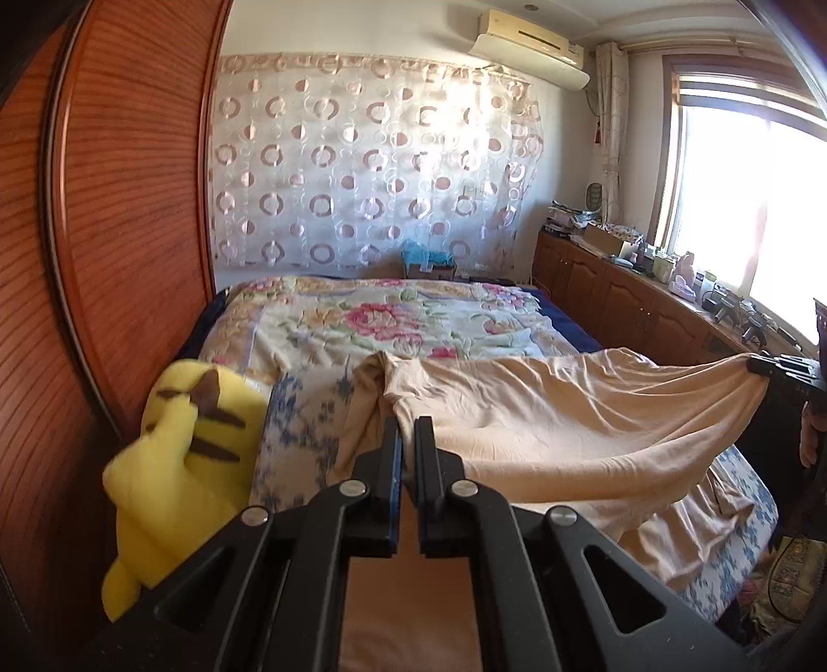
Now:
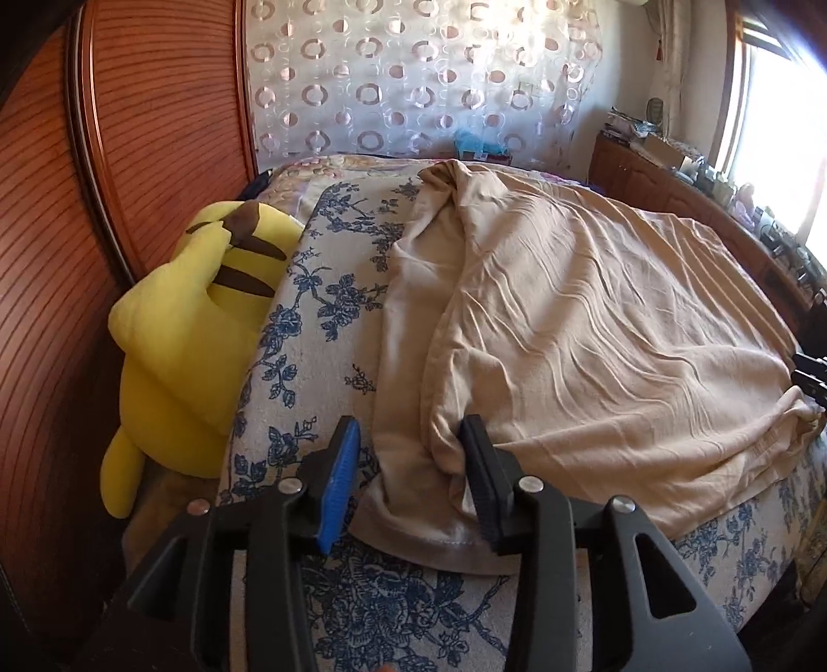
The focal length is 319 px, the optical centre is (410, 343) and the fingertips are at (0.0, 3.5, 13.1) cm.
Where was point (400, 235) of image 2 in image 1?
[336, 456]
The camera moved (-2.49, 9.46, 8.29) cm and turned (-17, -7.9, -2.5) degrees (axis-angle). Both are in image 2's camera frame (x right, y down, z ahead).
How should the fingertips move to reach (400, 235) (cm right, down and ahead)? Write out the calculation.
Match in image 1: (336, 456)
Lens distortion: too large to triangulate
Depth by eye ≈ 23.4 cm
Right of the camera ≈ -0.8 cm
Down from the camera ≈ -8.2 cm
From the fingertips = (right, down, depth) - fingertips = (-0.8, -8.2, 23.4) - (0.0, 3.5, 13.1) = (-0.8, -11.7, 10.3) cm
Is that point where the fingertips would close? no
